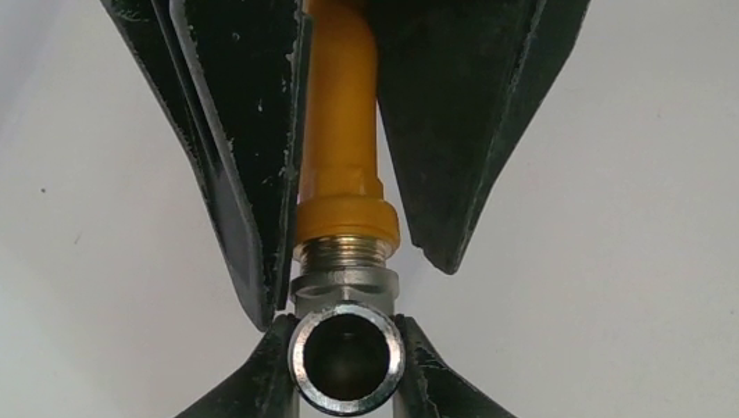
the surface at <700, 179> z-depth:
26.2 cm.
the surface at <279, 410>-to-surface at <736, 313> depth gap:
14.7 cm.
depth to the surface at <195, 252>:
40.3 cm.
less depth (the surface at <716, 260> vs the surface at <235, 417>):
The surface at <235, 417>.
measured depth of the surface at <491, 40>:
14.4 cm.
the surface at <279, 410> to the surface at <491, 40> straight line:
9.8 cm.
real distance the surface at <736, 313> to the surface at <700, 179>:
5.9 cm.
